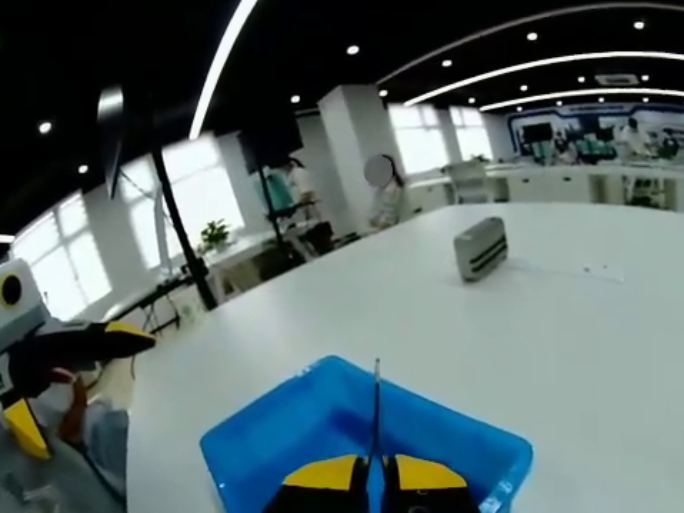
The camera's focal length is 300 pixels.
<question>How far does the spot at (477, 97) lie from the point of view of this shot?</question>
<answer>5.04 metres</answer>
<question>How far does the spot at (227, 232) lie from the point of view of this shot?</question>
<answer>3.00 metres</answer>
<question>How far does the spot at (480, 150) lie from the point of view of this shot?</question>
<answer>5.67 metres</answer>
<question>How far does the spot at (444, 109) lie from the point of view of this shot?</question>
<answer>5.42 metres</answer>
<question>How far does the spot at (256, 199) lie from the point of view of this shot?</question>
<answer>4.24 metres</answer>
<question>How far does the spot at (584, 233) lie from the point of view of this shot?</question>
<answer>0.45 metres</answer>
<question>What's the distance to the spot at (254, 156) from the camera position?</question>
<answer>1.79 metres</answer>
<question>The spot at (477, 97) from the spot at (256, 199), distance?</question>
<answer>4.59 metres</answer>
